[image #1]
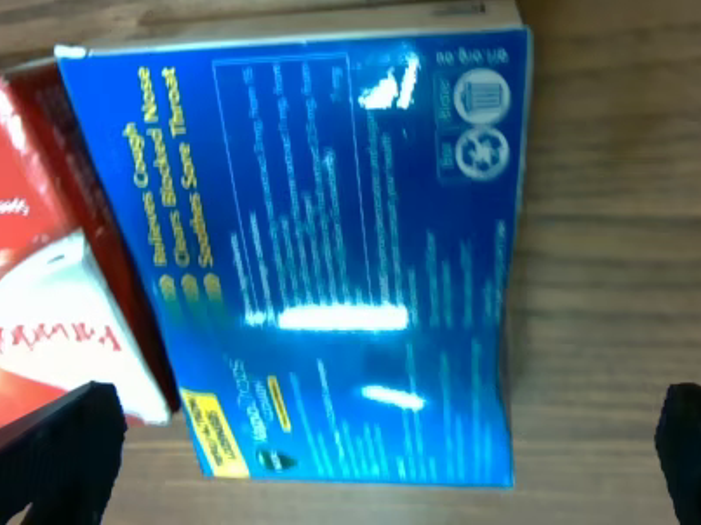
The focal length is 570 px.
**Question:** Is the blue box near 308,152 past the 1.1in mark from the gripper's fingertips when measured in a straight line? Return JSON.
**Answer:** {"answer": true}

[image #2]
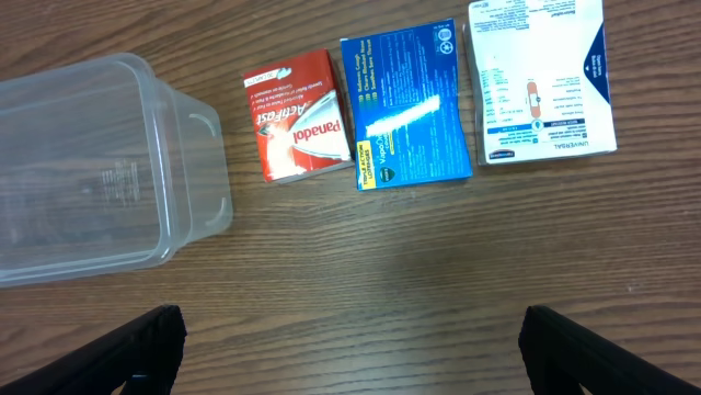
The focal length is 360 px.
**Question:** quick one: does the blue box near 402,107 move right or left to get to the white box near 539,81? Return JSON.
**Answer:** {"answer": "right"}

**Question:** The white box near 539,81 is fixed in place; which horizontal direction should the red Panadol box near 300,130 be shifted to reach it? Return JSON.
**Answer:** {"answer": "right"}

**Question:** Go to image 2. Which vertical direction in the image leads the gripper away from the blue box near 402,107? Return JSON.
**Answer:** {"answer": "down"}

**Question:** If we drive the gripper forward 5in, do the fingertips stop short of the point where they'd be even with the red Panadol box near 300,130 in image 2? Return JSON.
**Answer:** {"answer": true}

